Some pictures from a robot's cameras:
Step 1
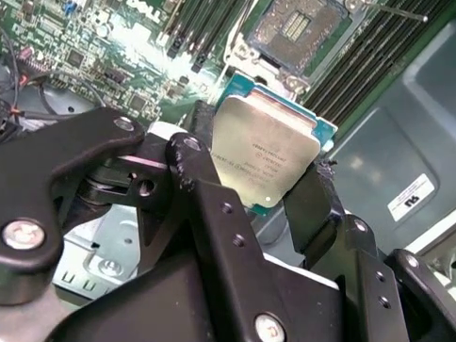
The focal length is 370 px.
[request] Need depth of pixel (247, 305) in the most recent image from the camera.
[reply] 64 mm
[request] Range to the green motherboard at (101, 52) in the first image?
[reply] 292 mm
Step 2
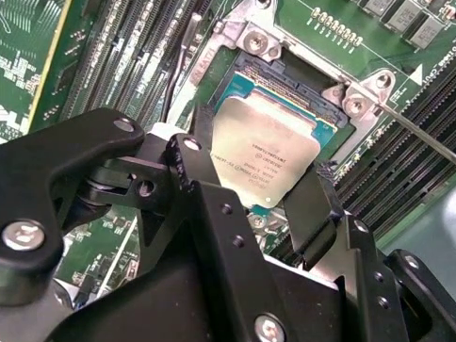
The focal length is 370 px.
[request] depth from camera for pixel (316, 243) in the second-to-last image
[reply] 128 mm
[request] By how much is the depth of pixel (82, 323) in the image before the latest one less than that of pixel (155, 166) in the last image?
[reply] 47 mm
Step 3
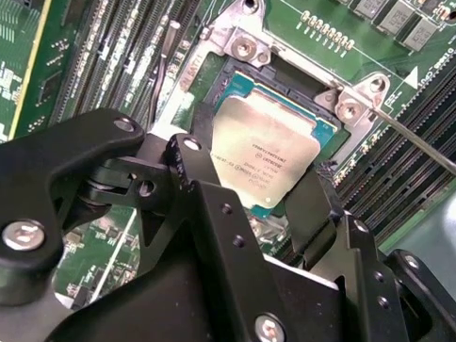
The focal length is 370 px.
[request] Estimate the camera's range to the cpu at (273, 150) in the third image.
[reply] 147 mm
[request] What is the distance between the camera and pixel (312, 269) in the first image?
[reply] 119 mm
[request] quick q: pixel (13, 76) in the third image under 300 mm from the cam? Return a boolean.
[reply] True
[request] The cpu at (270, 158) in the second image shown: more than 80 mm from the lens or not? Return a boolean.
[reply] True
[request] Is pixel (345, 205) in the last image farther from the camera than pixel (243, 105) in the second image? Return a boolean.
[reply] True
